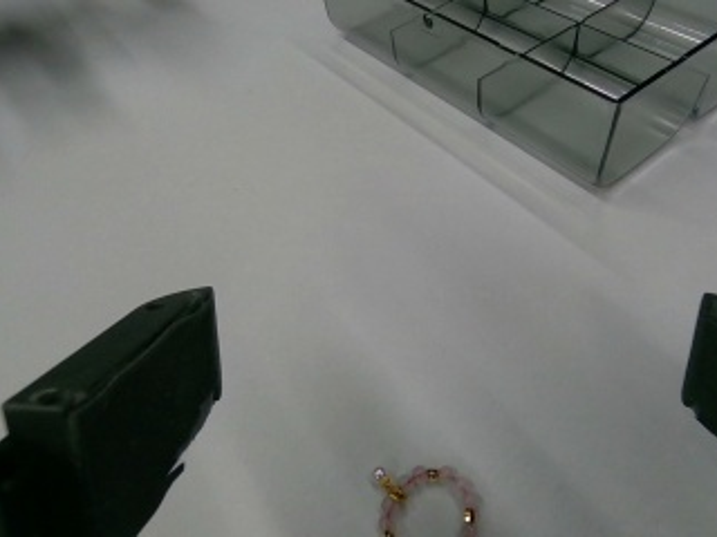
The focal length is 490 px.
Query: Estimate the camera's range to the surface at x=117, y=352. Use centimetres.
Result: It's roughly 6.8cm from the lens.
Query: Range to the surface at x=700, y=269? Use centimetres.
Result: It's 15.4cm away.
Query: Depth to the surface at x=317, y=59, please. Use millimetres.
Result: The depth is 273mm.
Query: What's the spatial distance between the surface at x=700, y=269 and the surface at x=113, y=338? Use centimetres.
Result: About 17.1cm apart.
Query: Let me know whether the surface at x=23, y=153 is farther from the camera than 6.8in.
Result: Yes
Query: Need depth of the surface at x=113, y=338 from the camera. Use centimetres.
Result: It's roughly 7.2cm from the lens.
